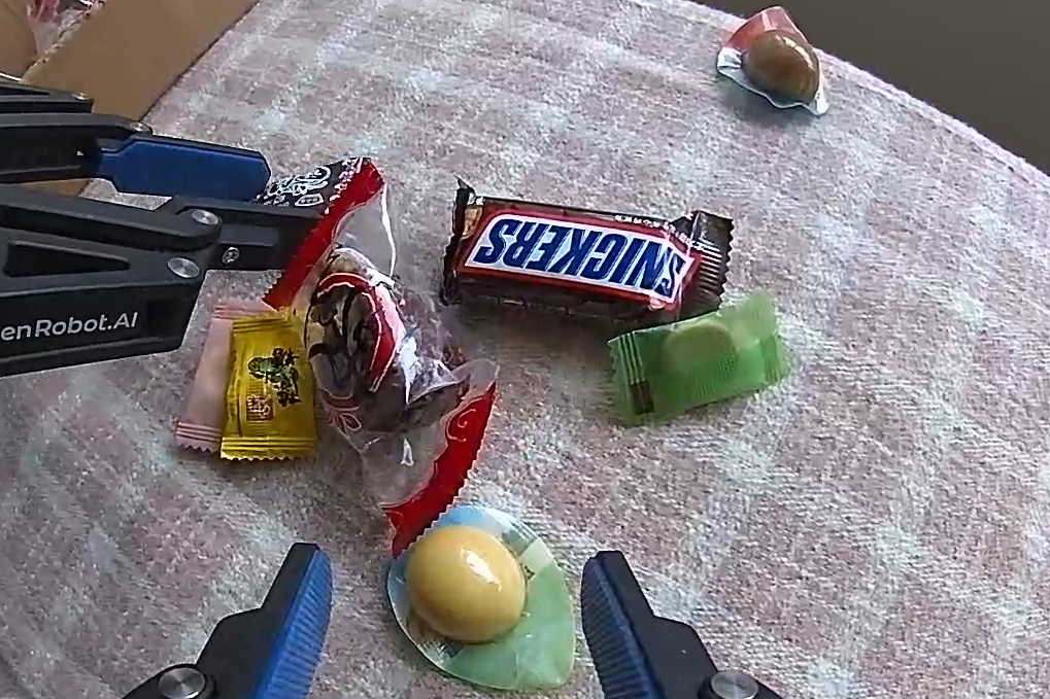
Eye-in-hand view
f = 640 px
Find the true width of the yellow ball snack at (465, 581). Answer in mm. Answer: Something like 25 millimetres.
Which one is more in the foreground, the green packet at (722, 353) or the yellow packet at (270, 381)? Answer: The nearer one is the green packet.
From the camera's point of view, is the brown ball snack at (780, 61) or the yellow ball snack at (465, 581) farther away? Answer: The brown ball snack is deeper.
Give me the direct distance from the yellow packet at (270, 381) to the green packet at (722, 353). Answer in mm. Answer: Close to 119 millimetres.
